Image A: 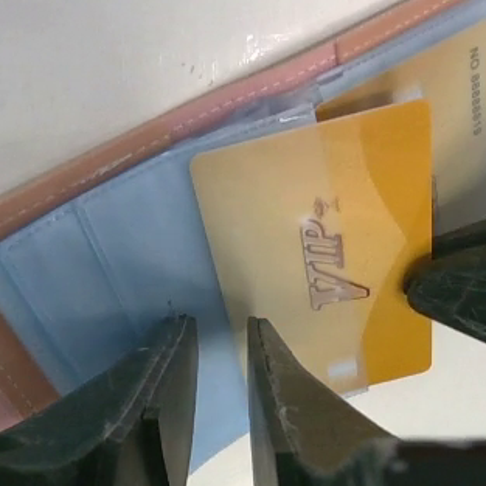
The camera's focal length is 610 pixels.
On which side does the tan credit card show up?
right
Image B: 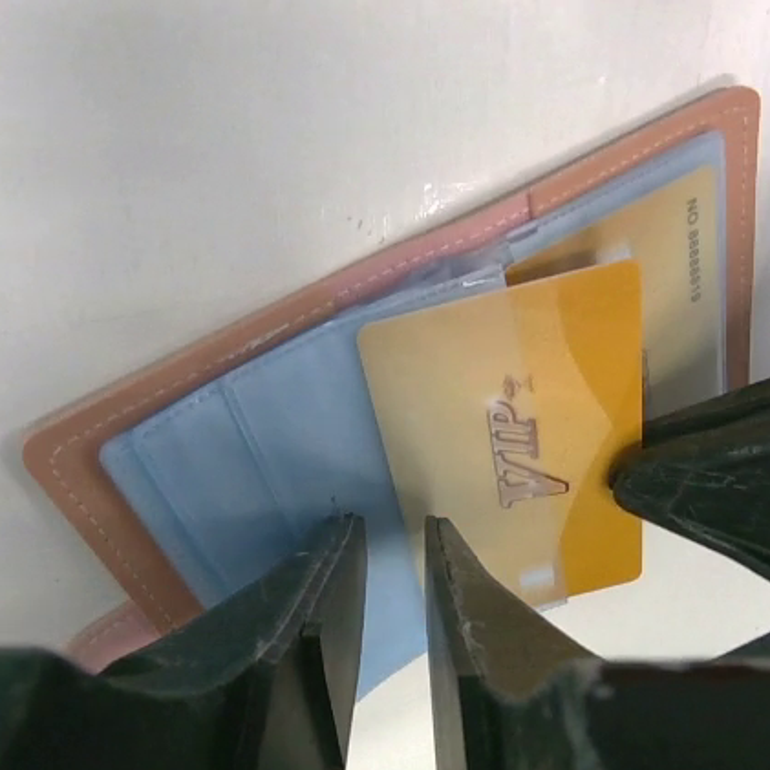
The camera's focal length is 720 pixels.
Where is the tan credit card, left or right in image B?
right
